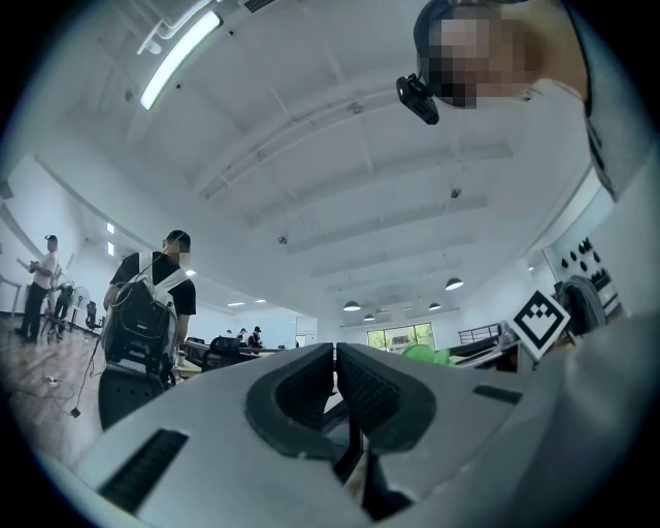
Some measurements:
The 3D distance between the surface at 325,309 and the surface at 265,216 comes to 4.09 meters.
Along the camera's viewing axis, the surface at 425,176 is 2.33 meters out.
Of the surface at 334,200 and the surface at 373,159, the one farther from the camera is the surface at 334,200.
